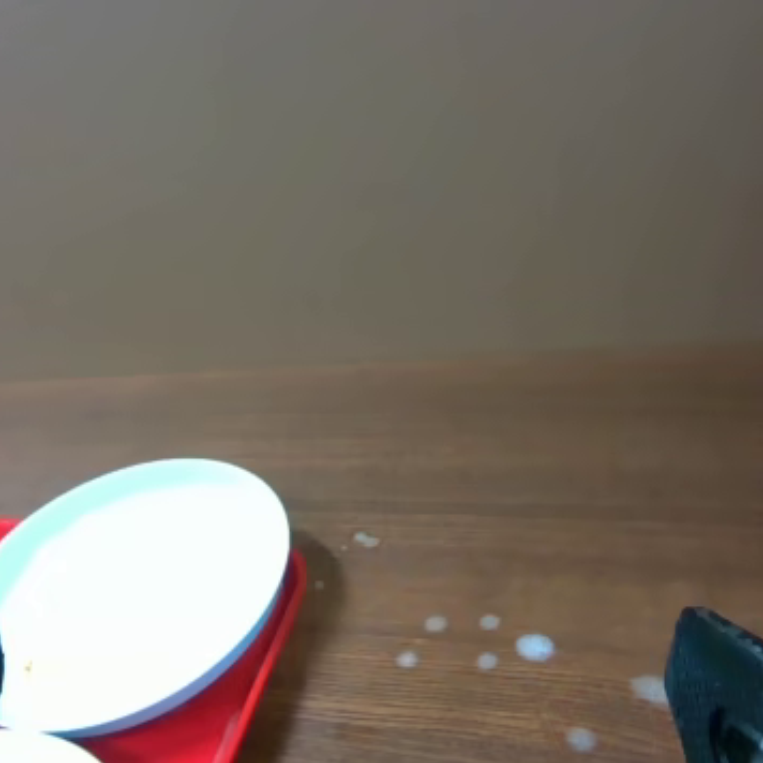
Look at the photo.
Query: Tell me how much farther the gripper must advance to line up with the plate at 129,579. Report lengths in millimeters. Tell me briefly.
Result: Looks like 244mm.
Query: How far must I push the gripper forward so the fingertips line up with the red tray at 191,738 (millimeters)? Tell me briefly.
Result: Still 138mm.
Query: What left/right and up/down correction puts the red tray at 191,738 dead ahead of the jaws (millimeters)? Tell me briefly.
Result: 63mm left and 195mm down, then it's aligned.
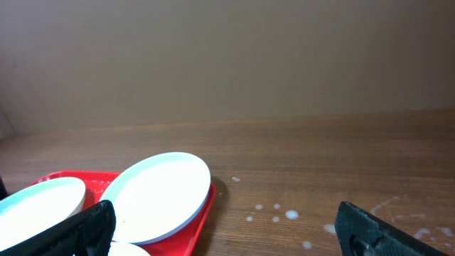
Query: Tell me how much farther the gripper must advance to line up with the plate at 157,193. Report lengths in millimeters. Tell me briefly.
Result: Looks like 242mm.
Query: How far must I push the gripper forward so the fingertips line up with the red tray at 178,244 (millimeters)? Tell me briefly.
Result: Still 138mm.
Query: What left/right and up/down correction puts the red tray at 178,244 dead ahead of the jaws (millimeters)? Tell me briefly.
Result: 63mm left and 195mm down, then it's aligned.
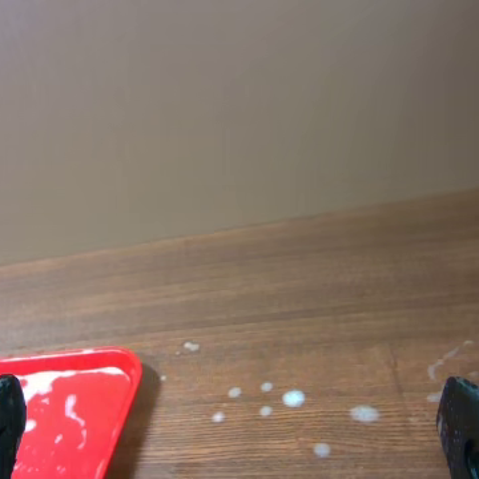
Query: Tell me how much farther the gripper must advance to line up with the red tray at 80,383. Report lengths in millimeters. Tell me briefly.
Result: Looks like 233mm.
